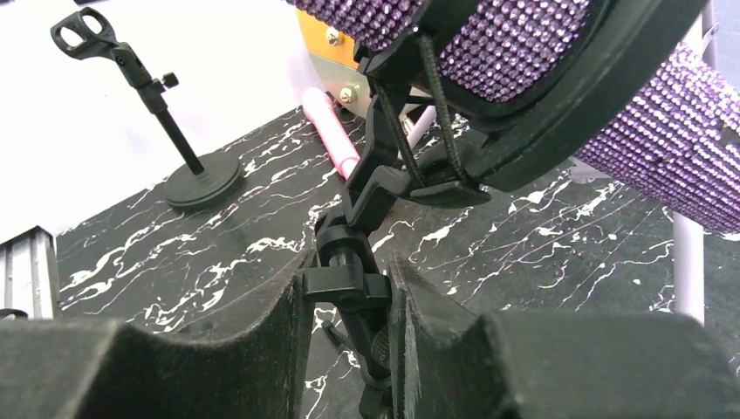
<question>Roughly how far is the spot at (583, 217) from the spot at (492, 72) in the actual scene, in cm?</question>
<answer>Close to 30.5 centimetres.</answer>
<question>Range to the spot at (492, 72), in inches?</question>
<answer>Roughly 4.2 inches from the viewpoint.</answer>
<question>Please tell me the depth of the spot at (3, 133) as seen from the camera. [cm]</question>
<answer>About 44.7 centimetres from the camera.</answer>
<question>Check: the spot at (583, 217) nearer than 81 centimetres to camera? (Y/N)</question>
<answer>Y.</answer>
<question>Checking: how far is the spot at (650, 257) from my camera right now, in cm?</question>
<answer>Approximately 31.5 centimetres.</answer>
